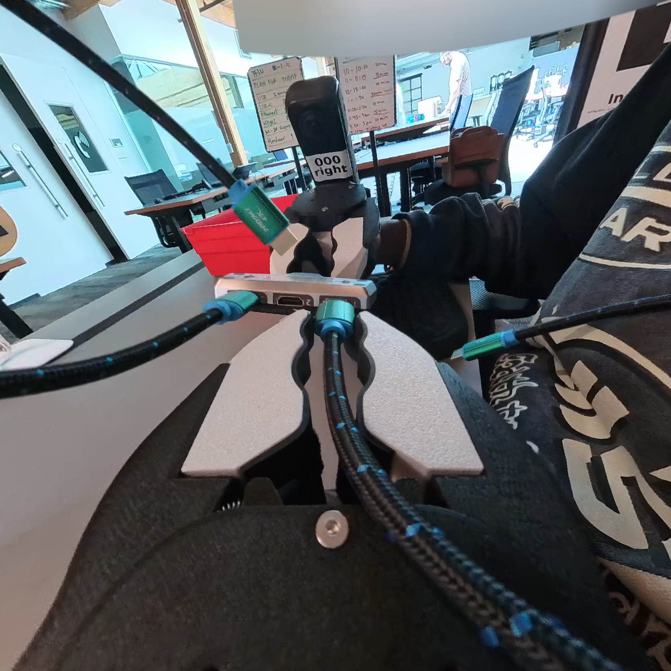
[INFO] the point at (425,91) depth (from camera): 4.649 m
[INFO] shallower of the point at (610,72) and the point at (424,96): the point at (610,72)
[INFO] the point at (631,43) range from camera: 0.364 m
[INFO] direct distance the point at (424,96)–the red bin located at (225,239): 5.850 m
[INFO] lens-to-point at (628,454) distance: 0.140 m
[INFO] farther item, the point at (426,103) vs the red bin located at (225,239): the point at (426,103)
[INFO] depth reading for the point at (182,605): 0.041 m
